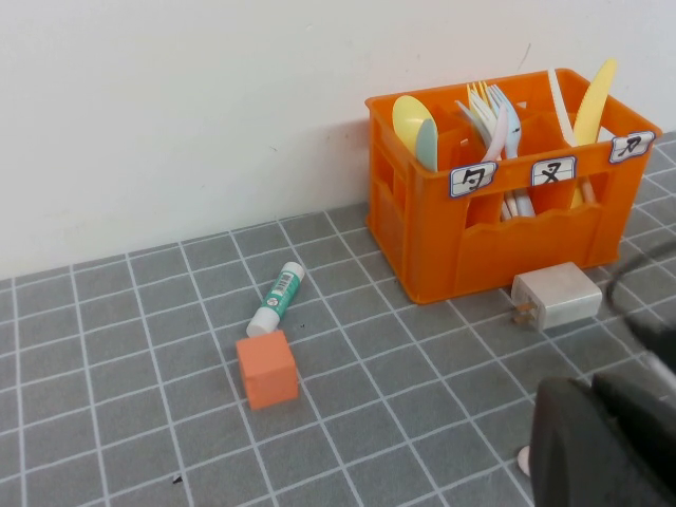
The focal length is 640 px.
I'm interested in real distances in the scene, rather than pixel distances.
**Question:** Distance of the point at column 447, row 227 relative to the point at column 528, row 124? Tell me briefly.
**Answer:** Just about 14 cm.

**Question:** How far does the white charger block at pixel column 557, row 297 lie from the point of view of this shot? Tell me briefly.
**Answer:** Approximately 52 cm.

**Question:** Compute the depth of the point at column 517, row 77 in camera coordinates. Tell me briefly.
**Answer:** 60 cm or so.

**Question:** I want to know how far the point at column 600, row 216 is from the camera. Answer in a sentence.
**Answer:** Its depth is about 54 cm.

**Question:** Which of the point at column 417, row 192 and the point at column 528, row 124 is at the greater distance from the camera? Answer in a sentence.
**Answer:** The point at column 528, row 124 is further away.

**Question:** what depth is the point at column 558, row 453 at
Tell me briefly.
**Answer:** Depth: 10 cm.

